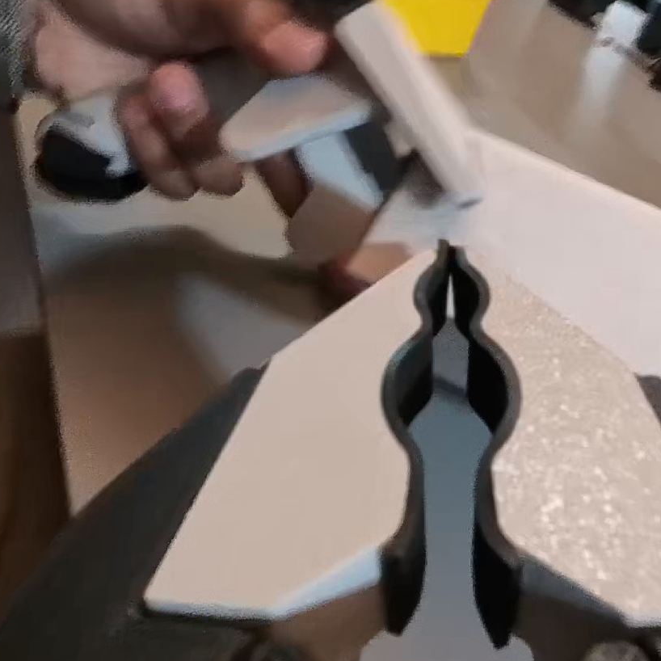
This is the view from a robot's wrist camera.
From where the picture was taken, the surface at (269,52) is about 0.190 m away.
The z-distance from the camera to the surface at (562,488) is 0.074 m.
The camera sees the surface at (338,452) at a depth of 0.083 m.
